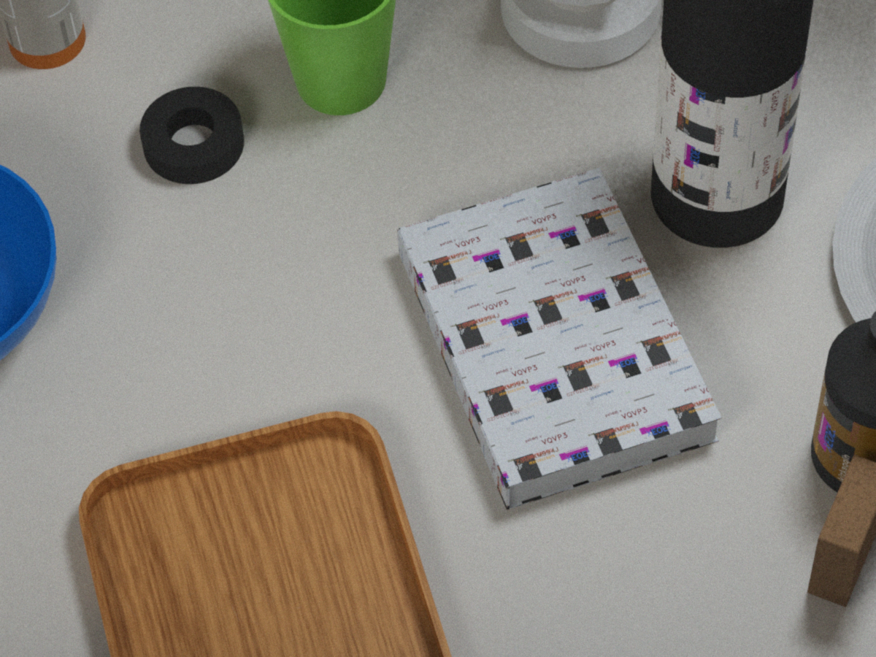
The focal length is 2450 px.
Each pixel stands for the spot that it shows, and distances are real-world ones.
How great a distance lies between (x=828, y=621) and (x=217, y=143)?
51.3cm

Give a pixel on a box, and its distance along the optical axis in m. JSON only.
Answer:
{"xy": [846, 535], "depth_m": 1.397}

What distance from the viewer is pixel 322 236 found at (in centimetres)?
160.8

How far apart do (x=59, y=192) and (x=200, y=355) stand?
166 millimetres

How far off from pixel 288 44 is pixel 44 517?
0.351m

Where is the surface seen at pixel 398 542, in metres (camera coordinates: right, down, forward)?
(-0.024, 0.129, 1.478)

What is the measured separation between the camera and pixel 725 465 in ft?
4.932

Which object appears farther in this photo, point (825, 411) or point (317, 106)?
point (317, 106)

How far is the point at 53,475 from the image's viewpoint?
1514 mm

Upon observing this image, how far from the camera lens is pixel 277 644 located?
4.733ft

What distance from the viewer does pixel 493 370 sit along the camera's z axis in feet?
4.964

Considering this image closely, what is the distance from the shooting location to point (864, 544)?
4.630 ft

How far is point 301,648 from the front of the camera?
144.1cm

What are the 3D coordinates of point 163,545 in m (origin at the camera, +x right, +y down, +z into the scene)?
(-0.165, 0.131, 1.481)

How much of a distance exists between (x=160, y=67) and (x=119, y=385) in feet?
0.849

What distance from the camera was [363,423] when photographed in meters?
1.506

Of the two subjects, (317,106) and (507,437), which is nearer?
(507,437)
